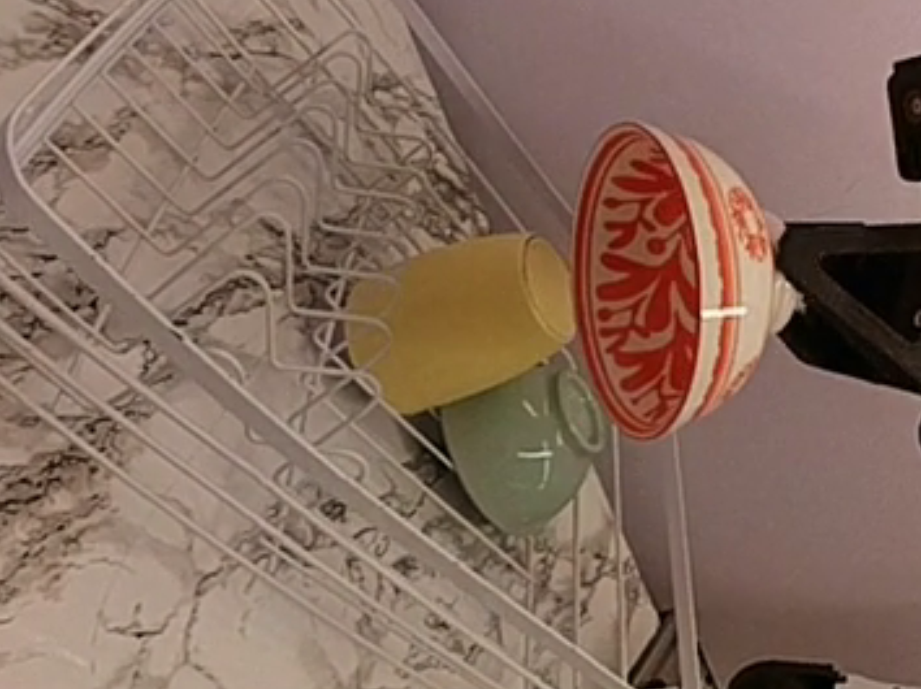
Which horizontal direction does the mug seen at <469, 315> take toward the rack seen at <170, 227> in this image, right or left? left
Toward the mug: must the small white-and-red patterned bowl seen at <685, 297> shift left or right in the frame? left
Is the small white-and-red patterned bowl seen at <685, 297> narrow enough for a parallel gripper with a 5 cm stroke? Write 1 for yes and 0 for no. 0
